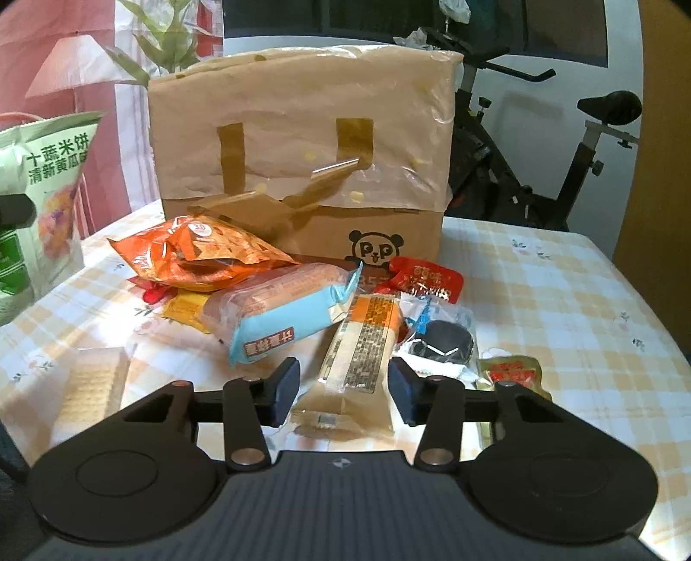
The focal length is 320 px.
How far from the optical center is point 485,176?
1.16 meters

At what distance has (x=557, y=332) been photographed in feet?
0.79

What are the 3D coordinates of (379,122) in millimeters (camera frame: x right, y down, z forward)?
(27, -120, 215)

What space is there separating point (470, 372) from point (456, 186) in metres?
1.23

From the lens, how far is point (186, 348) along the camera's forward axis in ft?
0.79

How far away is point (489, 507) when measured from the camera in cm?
4.0

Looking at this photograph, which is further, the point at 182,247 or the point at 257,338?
the point at 182,247

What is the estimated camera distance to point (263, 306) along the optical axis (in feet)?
0.63

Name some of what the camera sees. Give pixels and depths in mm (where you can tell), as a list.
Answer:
- clear-wrapped black round cake (445, 340)
- orange crinkled bag (203, 255): 211 mm
- brown cardboard box (302, 150): 240 mm
- long beige bar (358, 354): 199 mm
- small red-labelled packet (514, 371): 203 mm
- red sachet (426, 278): 268 mm

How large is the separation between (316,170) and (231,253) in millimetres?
94

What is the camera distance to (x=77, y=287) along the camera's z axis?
0.32 meters

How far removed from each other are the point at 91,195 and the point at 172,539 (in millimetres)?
720

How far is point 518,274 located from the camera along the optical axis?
330 mm

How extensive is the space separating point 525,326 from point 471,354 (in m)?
0.08

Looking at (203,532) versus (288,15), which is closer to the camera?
(203,532)

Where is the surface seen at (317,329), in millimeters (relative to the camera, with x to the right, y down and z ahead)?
(-17, 29, 216)

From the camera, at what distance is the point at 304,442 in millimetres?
173

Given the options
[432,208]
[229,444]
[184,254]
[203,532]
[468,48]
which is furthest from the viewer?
[468,48]
